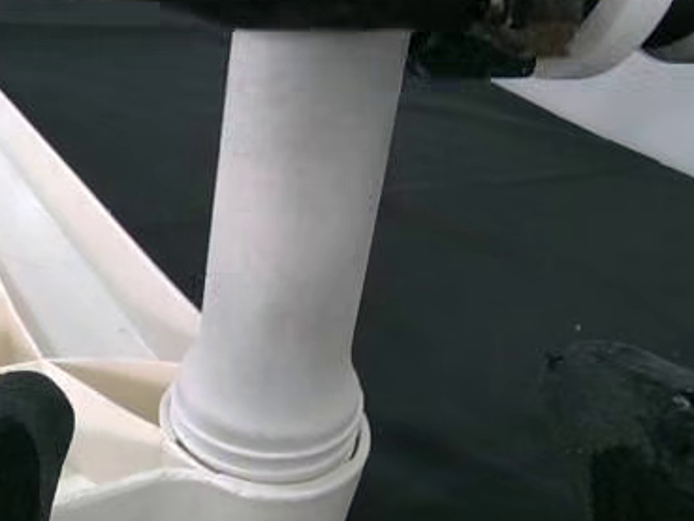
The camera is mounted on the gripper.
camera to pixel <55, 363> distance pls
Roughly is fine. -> 21 cm.
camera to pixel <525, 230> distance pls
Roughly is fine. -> 45 cm.
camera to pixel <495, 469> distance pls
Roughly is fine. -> 25 cm.
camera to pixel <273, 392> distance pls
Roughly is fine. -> 19 cm.
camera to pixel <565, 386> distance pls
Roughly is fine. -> 10 cm.
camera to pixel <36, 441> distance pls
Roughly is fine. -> 8 cm.
